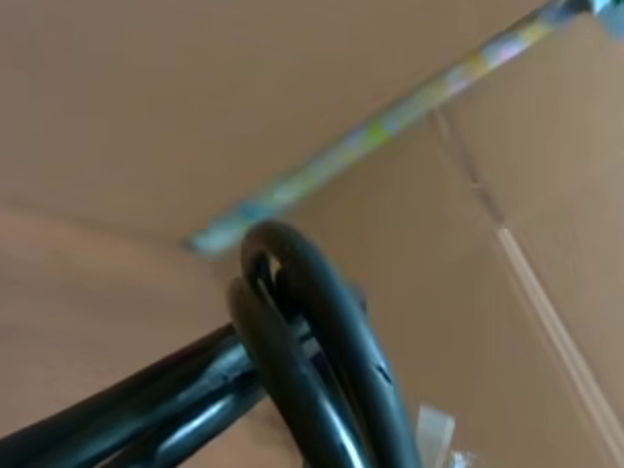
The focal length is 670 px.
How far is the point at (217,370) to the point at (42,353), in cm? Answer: 72.3 cm
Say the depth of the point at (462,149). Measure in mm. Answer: 956 mm
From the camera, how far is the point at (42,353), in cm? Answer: 75.8 cm
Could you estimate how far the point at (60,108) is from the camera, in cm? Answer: 76.0 cm
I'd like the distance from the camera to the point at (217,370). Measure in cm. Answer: 9.3 cm
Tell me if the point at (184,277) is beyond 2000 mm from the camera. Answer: no
